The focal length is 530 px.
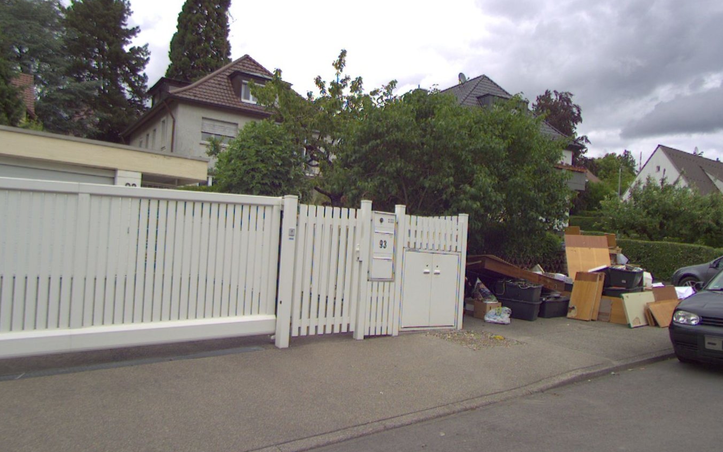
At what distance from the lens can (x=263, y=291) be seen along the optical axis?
242 inches

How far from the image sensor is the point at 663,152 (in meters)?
61.7

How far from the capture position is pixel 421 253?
7.61 meters

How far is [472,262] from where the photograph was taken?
951cm

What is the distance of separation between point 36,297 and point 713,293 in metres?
7.49

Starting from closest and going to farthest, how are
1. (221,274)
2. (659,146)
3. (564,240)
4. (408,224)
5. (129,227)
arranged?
1. (129,227)
2. (221,274)
3. (408,224)
4. (564,240)
5. (659,146)

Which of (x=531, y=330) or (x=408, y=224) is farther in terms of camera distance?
(x=531, y=330)

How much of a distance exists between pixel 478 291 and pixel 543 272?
7.36 ft

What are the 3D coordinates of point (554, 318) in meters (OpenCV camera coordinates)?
(3.37, 1.56, 9.61)

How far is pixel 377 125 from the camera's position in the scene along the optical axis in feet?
28.0

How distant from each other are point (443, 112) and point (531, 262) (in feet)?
16.3

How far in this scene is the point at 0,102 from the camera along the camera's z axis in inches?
624

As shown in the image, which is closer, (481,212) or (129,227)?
(129,227)

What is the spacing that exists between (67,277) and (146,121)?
2939 cm

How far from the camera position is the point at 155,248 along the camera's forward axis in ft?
17.5

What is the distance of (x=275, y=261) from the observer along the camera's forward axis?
6.06 metres

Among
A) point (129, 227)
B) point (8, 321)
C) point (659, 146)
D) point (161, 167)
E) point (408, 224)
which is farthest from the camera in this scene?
point (659, 146)

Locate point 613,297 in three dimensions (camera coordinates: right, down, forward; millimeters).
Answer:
(4541, 1240, 10024)

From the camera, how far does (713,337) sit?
658 centimetres

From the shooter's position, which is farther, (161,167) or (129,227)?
(161,167)

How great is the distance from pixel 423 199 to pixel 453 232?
182 cm

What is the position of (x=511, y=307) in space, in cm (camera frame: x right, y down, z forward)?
(262, 137, 954)

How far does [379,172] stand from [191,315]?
4.20 metres
